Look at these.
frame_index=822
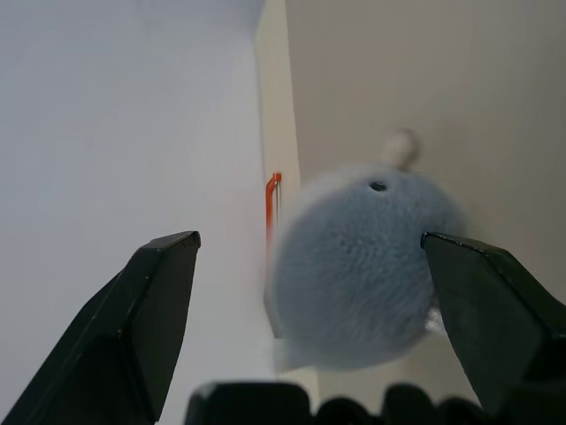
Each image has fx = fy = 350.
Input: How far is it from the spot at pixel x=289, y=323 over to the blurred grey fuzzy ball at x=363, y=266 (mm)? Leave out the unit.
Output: 29
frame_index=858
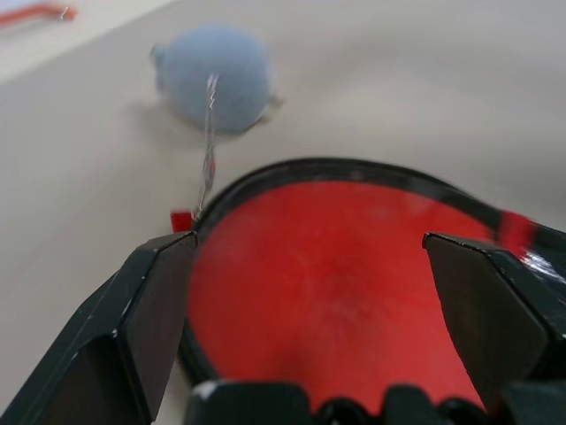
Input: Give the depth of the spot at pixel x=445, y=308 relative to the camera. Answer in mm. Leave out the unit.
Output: 90
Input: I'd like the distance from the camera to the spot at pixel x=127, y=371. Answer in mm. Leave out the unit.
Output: 60
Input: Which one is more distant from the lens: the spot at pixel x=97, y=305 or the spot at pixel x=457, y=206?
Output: spot at pixel x=457, y=206
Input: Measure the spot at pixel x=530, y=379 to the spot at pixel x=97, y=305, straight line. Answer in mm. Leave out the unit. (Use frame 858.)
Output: 79
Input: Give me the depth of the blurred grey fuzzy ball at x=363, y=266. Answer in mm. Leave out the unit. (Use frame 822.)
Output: 104
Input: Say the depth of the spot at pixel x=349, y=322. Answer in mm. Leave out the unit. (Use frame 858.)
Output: 152
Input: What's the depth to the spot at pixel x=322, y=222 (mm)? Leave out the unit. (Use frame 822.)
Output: 108
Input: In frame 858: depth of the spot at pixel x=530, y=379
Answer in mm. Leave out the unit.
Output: 61
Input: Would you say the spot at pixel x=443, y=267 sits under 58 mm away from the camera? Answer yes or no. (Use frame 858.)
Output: No.
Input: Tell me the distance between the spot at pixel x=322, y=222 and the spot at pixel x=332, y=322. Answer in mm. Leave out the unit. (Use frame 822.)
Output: 31
